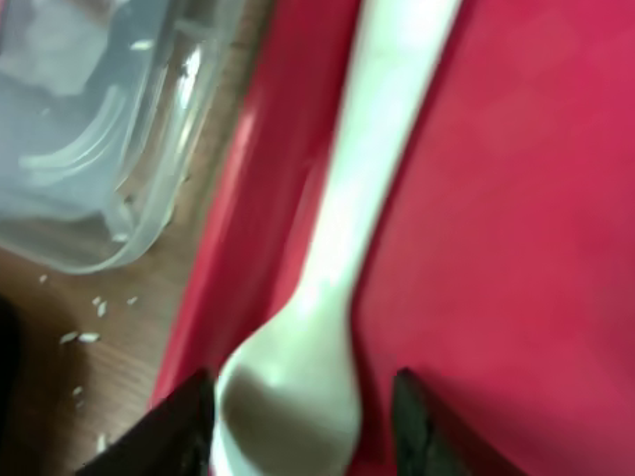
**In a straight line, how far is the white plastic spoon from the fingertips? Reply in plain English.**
The white plastic spoon lies roughly 0.4 centimeters from the fingertips.

